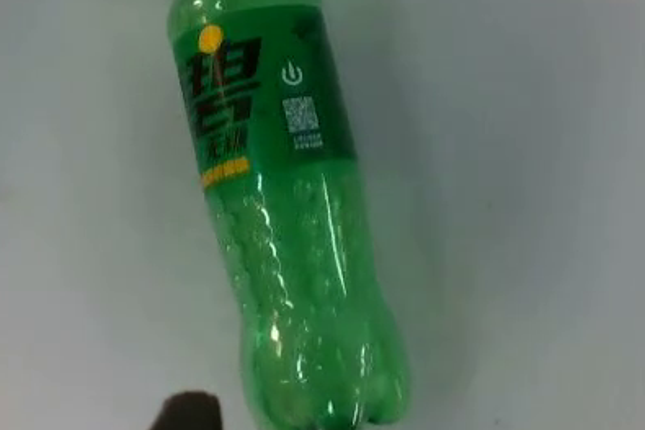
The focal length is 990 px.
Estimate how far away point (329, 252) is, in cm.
36.4
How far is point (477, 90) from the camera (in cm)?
42.7
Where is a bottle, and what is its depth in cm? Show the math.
Location: (322, 352)
Edges: (194, 147), (345, 111)
Span in the image = sqrt((345 - 194)^2 + (147 - 111)^2) = 155 px
Real span: about 5.8 cm
Depth = focal length * real span / span in the image = 990 * 5.8 / 155 = 37.0 cm
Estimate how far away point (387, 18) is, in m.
0.430
